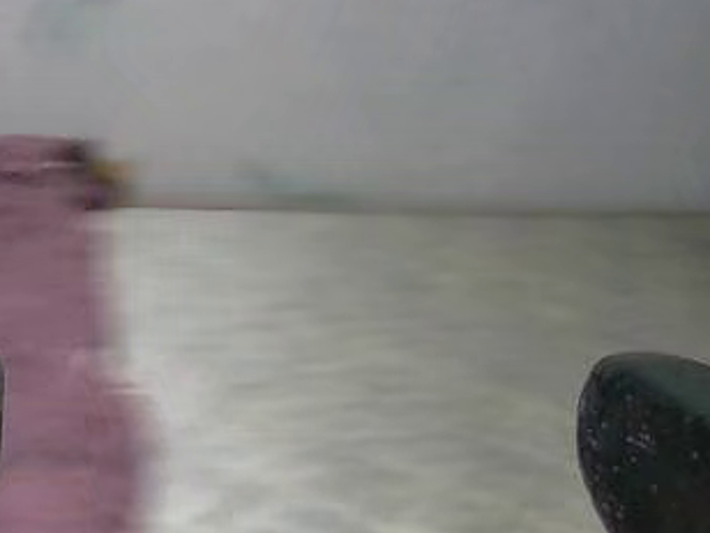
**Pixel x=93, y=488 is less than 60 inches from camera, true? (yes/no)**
Yes

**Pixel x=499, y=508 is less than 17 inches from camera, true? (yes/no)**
No

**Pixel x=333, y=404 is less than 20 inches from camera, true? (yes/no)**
No

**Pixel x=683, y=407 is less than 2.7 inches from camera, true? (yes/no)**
No

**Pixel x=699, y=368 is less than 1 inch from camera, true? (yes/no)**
No

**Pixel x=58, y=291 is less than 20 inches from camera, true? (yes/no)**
No

